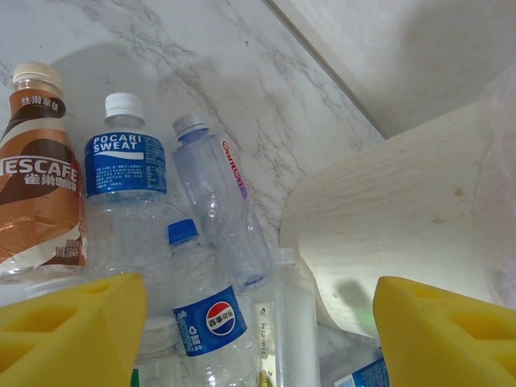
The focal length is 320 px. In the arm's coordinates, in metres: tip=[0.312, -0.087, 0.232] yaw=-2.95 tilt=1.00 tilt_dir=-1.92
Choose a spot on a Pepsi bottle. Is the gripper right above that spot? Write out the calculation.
Pepsi bottle: pixel (201, 314)
Where the gripper would land: (95, 283)
Gap right in the picture: about 0.073 m
Gap up in the picture: about -0.022 m
Picture right, in the arm's axes = (cos(yaw), sin(yaw)) = (cos(-2.95), sin(-2.95)) = (-0.982, -0.190)
Picture up, in the arm's axes = (-sin(yaw), cos(yaw)) = (0.190, -0.982)
Move = gap right * picture right + gap up * picture up = 0.073 * (-0.982, -0.190) + (-0.022) * (0.190, -0.982) = (-0.076, 0.008) m
Target = tip + move = (0.312, -0.087) + (-0.076, 0.008) = (0.236, -0.079) m
Length of the move = sqrt((-0.076)^2 + 0.008^2) = 0.076 m
Lined up (within 0.02 m)? 0.076 >= 0.02, so no
